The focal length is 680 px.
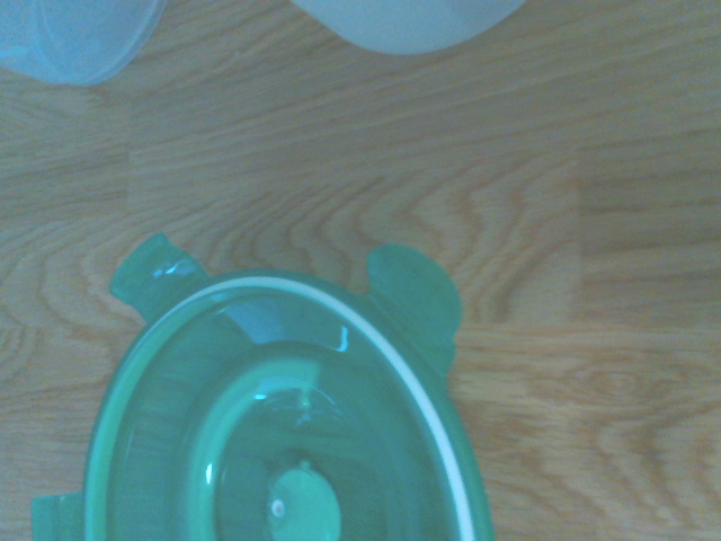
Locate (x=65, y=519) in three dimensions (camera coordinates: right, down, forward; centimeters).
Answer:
(-10.5, 9.0, 24.4)

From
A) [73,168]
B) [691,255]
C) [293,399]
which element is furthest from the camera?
[73,168]

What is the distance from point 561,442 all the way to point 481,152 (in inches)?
3.34

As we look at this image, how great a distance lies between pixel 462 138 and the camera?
0.207 m

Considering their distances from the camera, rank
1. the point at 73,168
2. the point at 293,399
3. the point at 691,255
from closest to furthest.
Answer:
1. the point at 691,255
2. the point at 293,399
3. the point at 73,168

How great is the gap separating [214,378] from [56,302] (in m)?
0.111

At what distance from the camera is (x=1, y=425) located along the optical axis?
0.313m

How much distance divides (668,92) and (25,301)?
0.276 metres

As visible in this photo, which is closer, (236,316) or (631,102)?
(631,102)

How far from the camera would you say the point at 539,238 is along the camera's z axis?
0.191m

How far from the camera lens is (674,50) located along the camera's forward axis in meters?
0.179

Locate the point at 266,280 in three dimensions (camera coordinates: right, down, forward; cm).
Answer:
(-2.9, 0.5, 20.6)

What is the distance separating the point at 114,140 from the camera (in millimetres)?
294

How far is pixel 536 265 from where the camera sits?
19.0 cm

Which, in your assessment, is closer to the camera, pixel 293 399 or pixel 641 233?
pixel 641 233

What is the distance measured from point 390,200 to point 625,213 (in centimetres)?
7.1

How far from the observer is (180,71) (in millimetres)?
277

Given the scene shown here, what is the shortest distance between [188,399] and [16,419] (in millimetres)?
119

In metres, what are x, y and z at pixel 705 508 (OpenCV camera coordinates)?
(0.081, 0.058, 0.163)

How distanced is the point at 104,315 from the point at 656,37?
226 millimetres

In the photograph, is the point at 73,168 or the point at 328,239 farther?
the point at 73,168

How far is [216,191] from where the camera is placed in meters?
0.258

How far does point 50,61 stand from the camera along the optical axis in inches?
11.77
